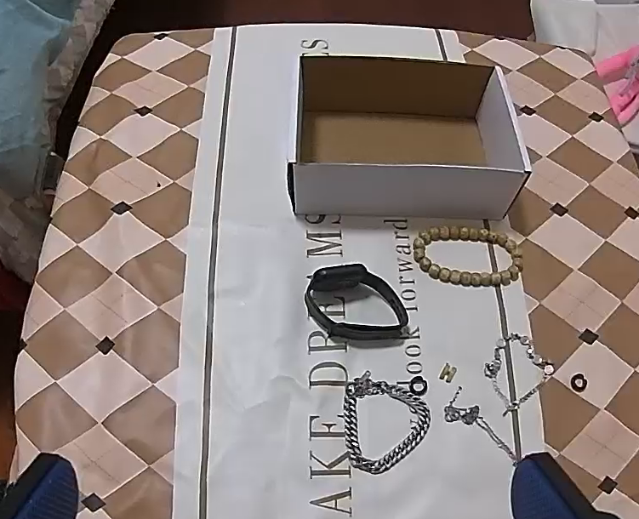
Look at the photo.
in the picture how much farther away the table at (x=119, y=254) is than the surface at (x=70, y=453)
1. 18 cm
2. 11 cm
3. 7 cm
3. 7 cm
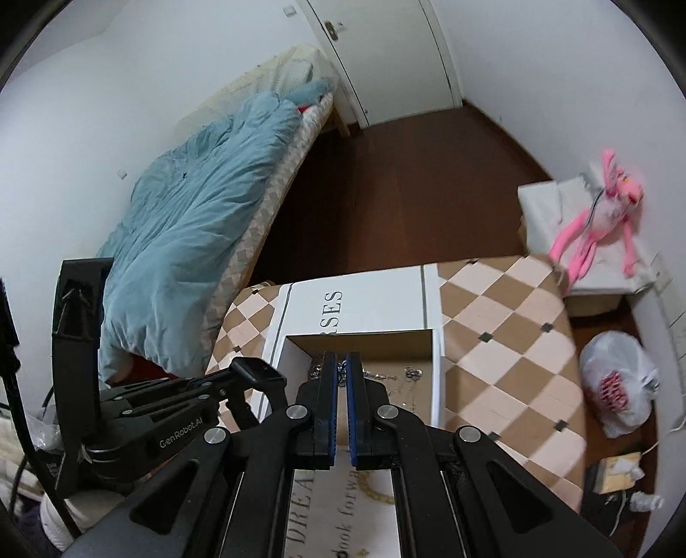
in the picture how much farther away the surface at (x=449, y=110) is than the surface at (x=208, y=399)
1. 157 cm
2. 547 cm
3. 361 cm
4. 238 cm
1. 157 cm
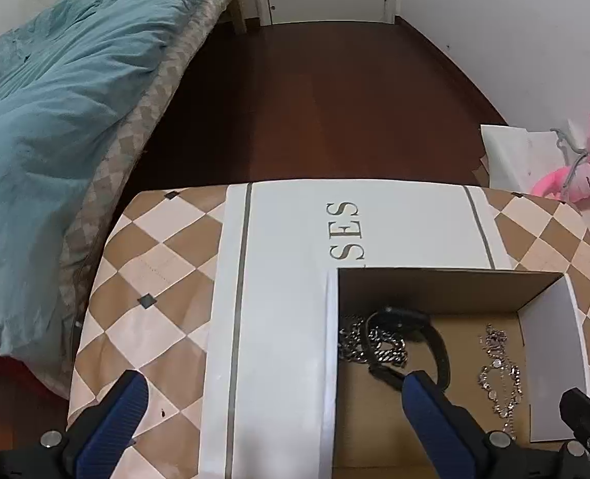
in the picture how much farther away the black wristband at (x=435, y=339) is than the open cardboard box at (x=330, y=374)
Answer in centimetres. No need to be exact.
6 cm.
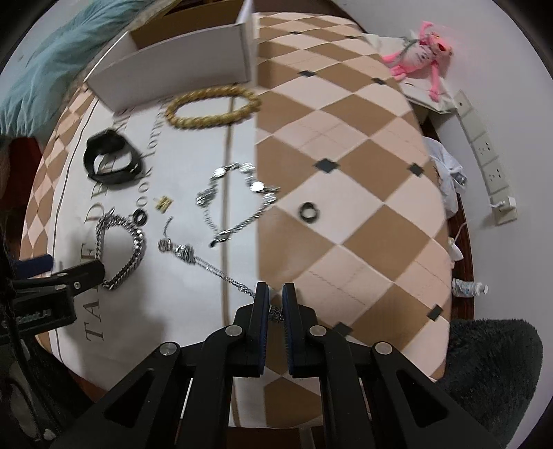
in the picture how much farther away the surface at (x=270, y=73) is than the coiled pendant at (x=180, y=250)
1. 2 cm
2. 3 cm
2. 3 cm
